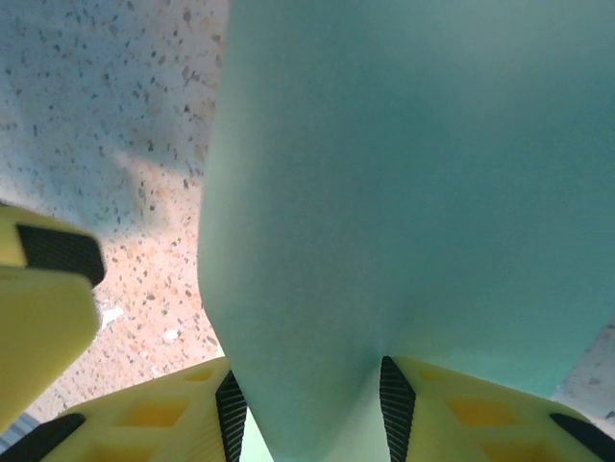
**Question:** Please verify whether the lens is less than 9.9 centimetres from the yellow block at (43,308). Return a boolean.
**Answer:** True

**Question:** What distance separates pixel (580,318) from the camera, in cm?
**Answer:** 8.3 centimetres.

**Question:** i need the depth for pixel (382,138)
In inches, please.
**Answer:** About 3.5 inches from the camera.

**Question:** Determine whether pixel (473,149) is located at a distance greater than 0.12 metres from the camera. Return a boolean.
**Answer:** False

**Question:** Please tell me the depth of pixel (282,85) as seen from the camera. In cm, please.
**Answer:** It's about 9.4 centimetres away.

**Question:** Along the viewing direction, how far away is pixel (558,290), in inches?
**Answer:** Around 3.2 inches.

